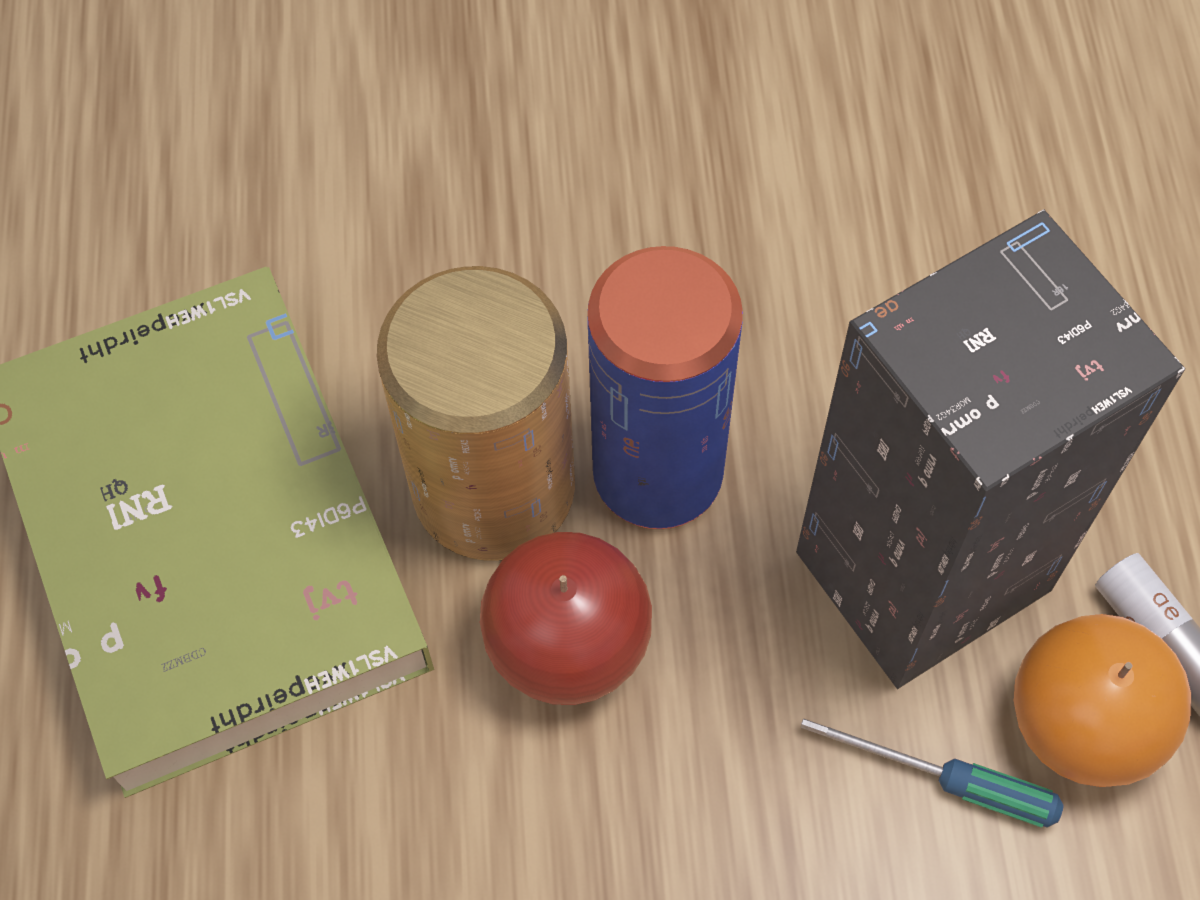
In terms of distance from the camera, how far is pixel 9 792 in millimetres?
666

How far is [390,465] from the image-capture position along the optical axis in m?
0.72

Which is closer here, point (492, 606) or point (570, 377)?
point (492, 606)

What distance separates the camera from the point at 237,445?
0.70 meters

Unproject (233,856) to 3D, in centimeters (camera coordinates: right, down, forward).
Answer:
(-13.6, 15.0, 65.5)

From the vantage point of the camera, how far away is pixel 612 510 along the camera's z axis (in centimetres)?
70.8

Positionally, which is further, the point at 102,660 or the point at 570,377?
the point at 570,377

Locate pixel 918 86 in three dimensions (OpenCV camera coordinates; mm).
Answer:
(145, -165, 804)

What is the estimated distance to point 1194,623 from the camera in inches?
26.44

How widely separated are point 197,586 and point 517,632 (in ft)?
0.42

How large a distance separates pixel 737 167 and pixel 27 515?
336 mm

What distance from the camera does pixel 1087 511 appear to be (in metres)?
0.61

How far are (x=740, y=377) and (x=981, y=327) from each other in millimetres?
211

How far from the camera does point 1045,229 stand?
552 mm

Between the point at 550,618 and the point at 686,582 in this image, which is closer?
the point at 550,618

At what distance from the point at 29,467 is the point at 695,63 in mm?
345

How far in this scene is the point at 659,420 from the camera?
0.62 m
